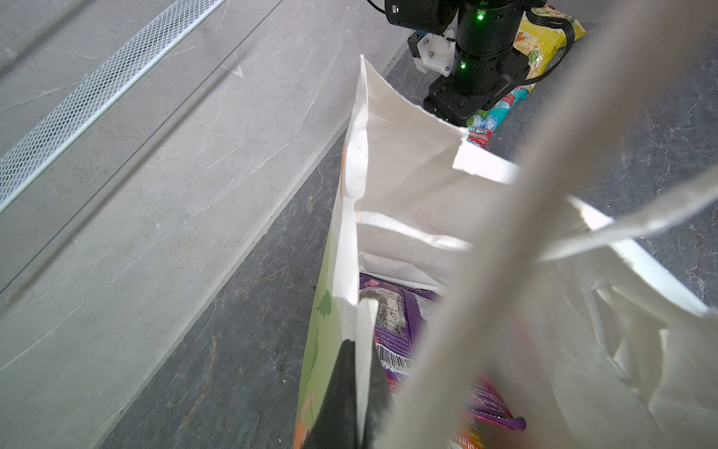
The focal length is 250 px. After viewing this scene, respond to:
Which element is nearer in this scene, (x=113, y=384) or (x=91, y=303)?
(x=91, y=303)

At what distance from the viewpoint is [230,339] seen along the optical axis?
1.344ft

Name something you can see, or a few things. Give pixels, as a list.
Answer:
- purple packet (404, 323)

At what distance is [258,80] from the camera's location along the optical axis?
1.395 ft

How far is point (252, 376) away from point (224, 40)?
46.2cm

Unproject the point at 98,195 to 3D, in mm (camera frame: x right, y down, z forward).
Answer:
(-345, -22, 333)

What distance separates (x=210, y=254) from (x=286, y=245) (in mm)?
145

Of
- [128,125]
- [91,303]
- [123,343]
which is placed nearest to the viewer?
[128,125]

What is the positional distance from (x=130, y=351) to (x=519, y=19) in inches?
26.92

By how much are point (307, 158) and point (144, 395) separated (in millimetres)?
485

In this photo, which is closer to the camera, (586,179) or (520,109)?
(586,179)

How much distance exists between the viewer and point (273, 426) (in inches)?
12.68

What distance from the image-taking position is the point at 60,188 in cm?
30.7

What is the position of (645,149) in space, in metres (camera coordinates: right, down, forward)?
(0.345, -0.070, 0.302)

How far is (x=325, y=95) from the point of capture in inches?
20.71

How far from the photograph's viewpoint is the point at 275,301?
41.0cm

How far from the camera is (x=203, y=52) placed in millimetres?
359

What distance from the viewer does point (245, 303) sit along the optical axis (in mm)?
433
